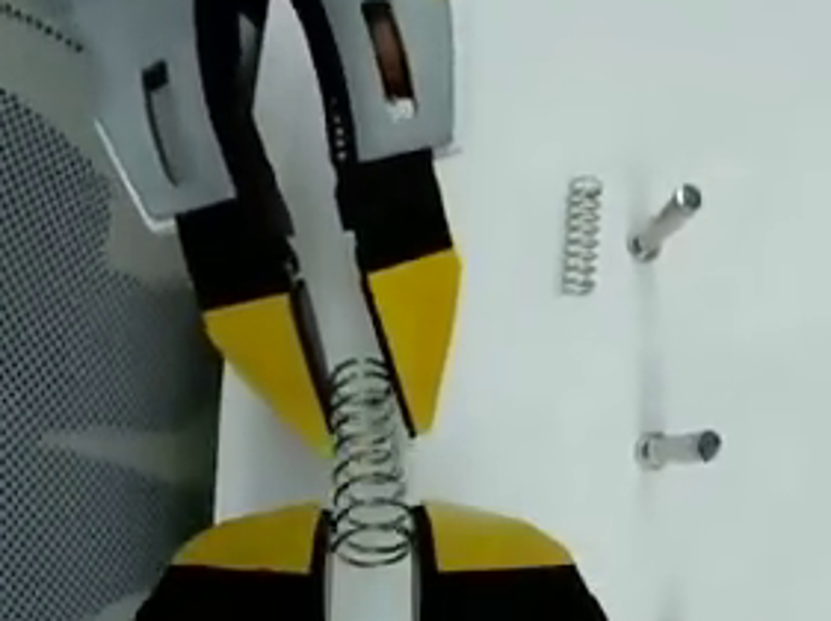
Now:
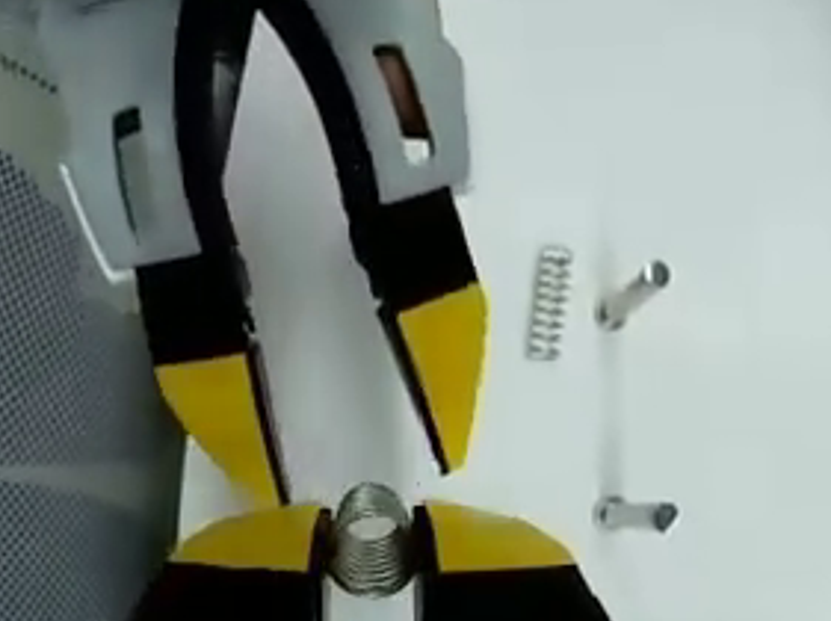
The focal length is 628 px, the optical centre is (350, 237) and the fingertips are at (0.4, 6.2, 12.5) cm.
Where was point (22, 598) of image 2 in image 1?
[63, 563]
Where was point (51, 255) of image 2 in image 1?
[88, 209]
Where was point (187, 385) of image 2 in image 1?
[233, 328]
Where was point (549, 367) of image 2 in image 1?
[585, 300]
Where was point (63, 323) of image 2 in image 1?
[103, 275]
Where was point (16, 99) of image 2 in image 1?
[44, 57]
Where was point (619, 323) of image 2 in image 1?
[653, 253]
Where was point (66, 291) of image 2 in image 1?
[106, 244]
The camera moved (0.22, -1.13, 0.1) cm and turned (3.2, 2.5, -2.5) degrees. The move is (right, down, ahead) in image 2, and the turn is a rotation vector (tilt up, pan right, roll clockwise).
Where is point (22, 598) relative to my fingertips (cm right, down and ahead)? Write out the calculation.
In image 1: (63, 563)
Lens distortion: too large to triangulate
Estimated depth ≈ 20.5 cm
Right of the camera ≈ -13.8 cm
Down from the camera ≈ 15.2 cm
Offset = (right, down, depth) − fingertips = (-13.8, 15.2, 20.5) − (0.4, 6.2, 12.5) = (-14.2, 9.0, 8.0) cm
Would the fingertips close on that exact spot? no
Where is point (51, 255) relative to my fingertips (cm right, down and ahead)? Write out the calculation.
In image 1: (88, 209)
Lens distortion: too large to triangulate
Estimated depth ≈ 25.4 cm
Right of the camera ≈ -13.1 cm
Down from the camera ≈ 0.8 cm
Offset = (right, down, depth) − fingertips = (-13.1, 0.8, 25.4) − (0.4, 6.2, 12.5) = (-13.5, -5.4, 12.9) cm
Would the fingertips close on that exact spot? no
